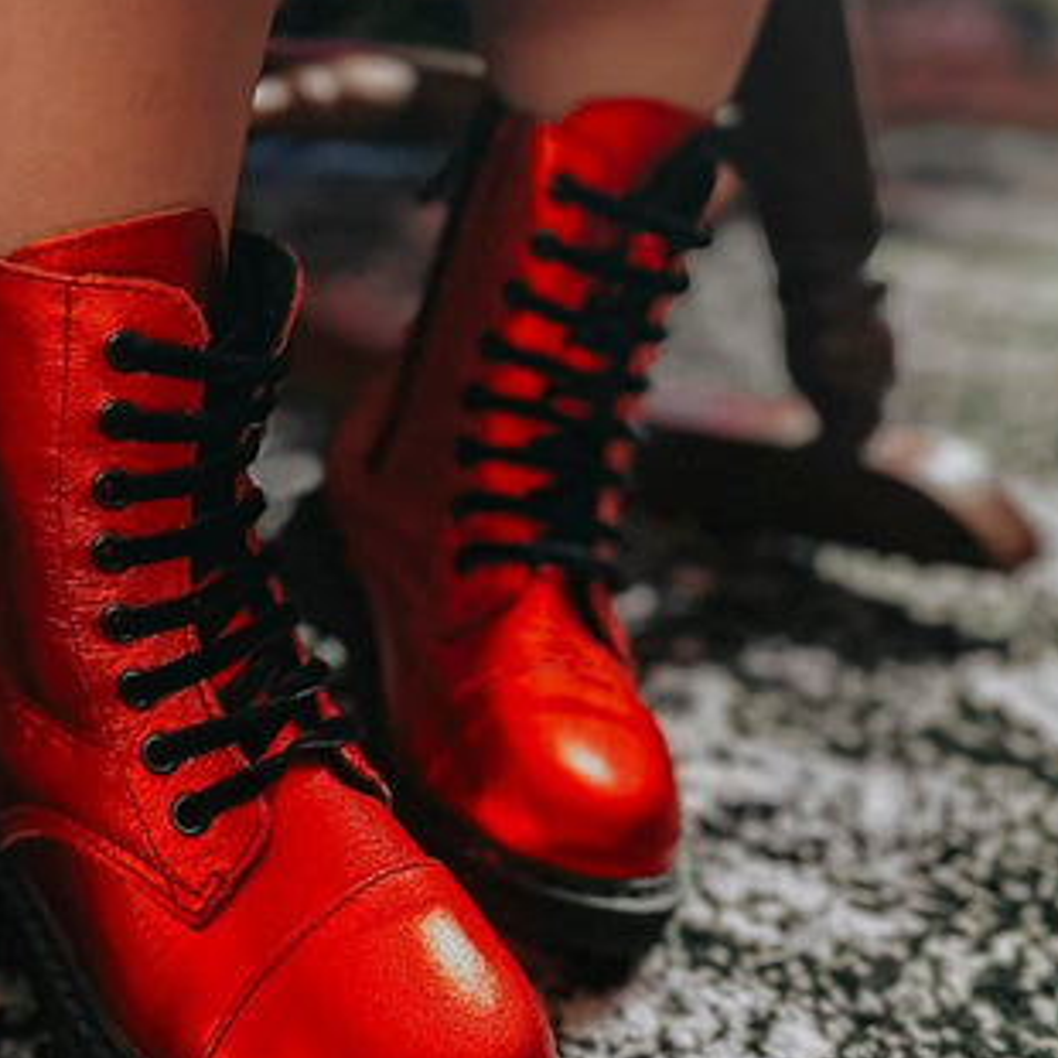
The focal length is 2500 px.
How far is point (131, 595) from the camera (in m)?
0.457
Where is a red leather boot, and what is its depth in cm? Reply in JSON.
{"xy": [203, 773], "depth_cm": 45.5}
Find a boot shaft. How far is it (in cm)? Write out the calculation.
Pixel: (56, 421)
Endpoints: (11, 680), (100, 226)
Apparent size = sqrt((100 - 11)^2 + (680 - 226)^2) = 463 px
Actual size ≈ 8.4 cm
Depth = focal length * actual size / apparent size = 2500 * 8.4 / 463 = 45.4 cm
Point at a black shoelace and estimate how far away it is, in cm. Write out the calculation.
Pixel: (216, 575)
Endpoints: (172, 342), (250, 796)
Apparent size = sqrt((250 - 172)^2 + (796 - 342)^2) = 461 px
Actual size ≈ 8.5 cm
Depth = focal length * actual size / apparent size = 2500 * 8.5 / 461 = 46.1 cm
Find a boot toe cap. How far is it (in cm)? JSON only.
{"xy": [390, 1035], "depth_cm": 42.2}
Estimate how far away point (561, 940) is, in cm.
49.7
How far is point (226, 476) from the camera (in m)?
0.463
